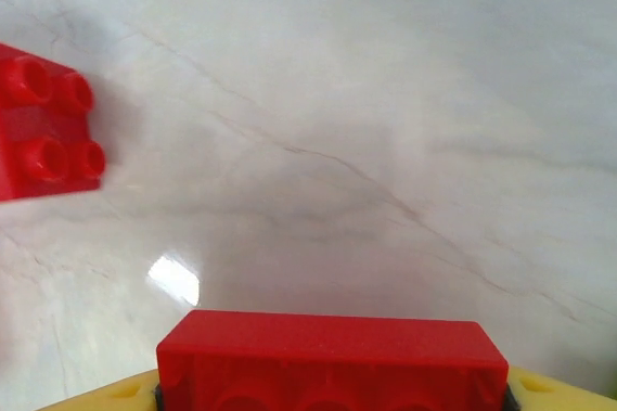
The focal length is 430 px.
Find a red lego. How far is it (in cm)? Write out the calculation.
Position in the image: (286, 402)
Edge pixels: (163, 400), (502, 400)
Span in the image = 502 − 163 = 339 px
Real span ≈ 6.2 cm
Distance from the camera = focal length × real span ÷ span in the image = 430 × 6.2 ÷ 339 = 7.9 cm
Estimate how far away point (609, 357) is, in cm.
11.7
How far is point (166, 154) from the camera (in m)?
0.11
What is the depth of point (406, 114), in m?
0.11
